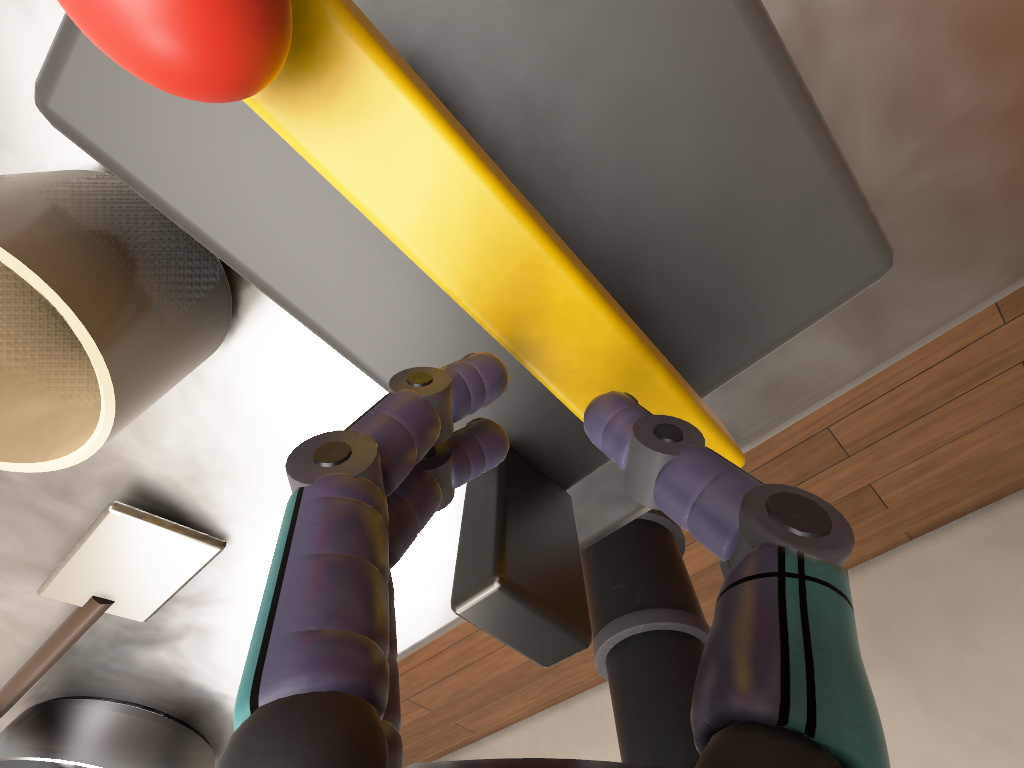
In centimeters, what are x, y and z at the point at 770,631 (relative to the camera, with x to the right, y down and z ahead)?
(2.6, 2.5, 4.7)

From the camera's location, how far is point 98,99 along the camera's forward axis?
0.115 m

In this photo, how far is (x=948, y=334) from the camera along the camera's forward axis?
111.4 centimetres

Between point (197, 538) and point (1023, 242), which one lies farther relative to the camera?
point (197, 538)

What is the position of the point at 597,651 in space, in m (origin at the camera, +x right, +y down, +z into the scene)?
(0.093, 0.291, 0.498)

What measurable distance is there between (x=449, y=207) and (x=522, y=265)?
18 mm

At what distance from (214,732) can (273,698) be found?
20.64 inches

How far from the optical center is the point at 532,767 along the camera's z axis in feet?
0.108

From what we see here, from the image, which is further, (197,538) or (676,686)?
(676,686)

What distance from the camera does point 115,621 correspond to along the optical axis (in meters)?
0.323

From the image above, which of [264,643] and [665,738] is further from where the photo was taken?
[665,738]

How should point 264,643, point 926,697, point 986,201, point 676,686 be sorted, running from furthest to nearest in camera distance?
point 926,697
point 676,686
point 986,201
point 264,643

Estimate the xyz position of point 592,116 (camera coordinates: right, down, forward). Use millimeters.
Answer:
(20, -67, 116)

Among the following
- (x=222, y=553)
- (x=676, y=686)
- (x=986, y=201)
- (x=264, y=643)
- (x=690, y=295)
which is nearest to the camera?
(x=264, y=643)

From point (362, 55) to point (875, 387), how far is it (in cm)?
147.9

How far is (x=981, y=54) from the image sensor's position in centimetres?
15.7

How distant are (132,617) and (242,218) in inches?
12.78

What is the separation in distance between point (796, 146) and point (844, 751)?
0.131 meters

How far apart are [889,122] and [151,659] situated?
0.542m

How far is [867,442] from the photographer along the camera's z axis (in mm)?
1279

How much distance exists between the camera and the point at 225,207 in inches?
5.01

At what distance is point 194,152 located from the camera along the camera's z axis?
0.120 metres

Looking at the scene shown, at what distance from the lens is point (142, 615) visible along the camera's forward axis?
30.7cm
